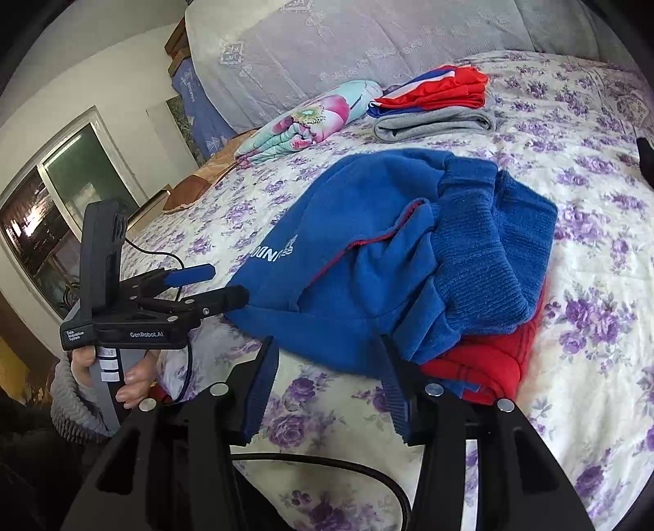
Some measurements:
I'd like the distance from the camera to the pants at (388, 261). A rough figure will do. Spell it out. one hundred twenty-eight millimetres
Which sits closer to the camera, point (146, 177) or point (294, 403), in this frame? point (294, 403)
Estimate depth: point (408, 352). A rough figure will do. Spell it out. one hundred five millimetres
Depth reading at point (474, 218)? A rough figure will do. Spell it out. one hundred seven millimetres
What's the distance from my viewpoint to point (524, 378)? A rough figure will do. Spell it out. eighty-three millimetres
